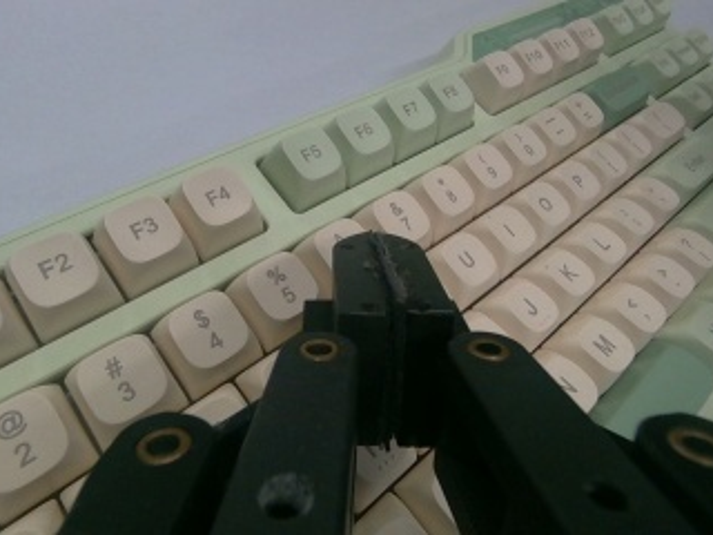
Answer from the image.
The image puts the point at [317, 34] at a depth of 224 mm.
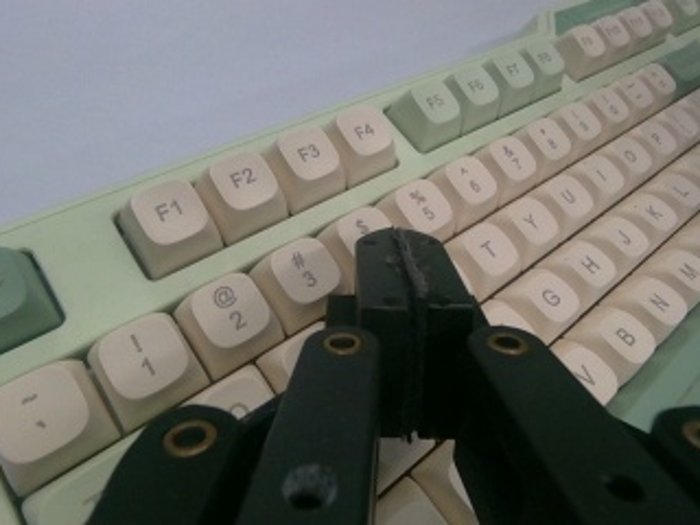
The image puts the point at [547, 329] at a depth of 118 mm.
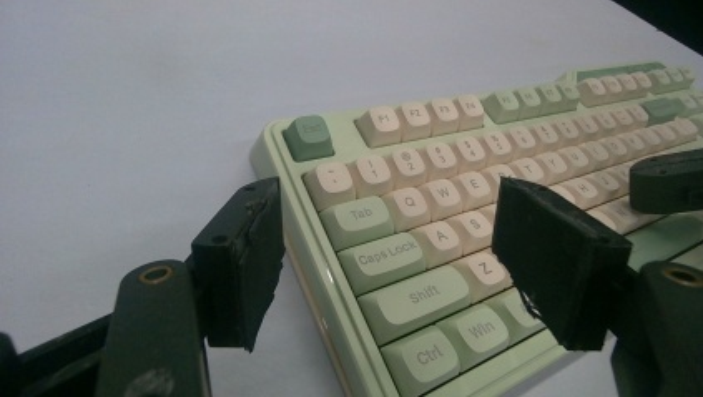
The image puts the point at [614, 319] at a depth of 69 mm.
